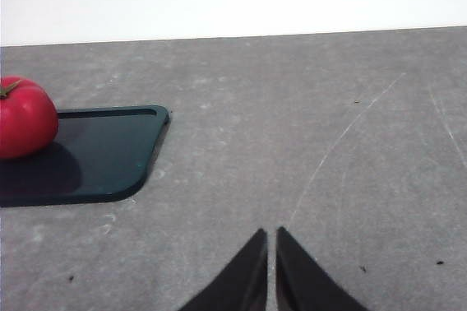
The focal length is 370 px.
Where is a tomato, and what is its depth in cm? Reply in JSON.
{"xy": [28, 113], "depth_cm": 33.6}
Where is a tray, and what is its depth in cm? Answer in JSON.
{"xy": [95, 160], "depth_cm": 35.4}
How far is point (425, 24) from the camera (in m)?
0.679
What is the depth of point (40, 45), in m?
0.662
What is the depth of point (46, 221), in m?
0.296
